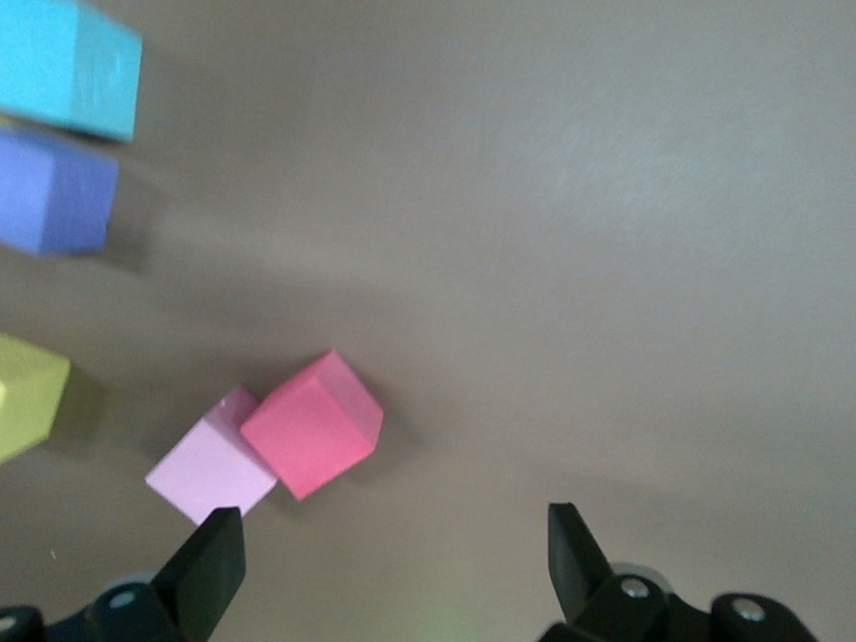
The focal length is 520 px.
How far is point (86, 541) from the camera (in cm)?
39.8
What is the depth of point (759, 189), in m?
0.334
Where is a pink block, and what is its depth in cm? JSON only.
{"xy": [316, 427], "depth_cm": 31.4}
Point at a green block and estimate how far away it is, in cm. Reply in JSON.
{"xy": [34, 373], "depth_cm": 33.8}
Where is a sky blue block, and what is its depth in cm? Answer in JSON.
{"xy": [70, 60], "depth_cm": 27.3}
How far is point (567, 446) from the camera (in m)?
0.374
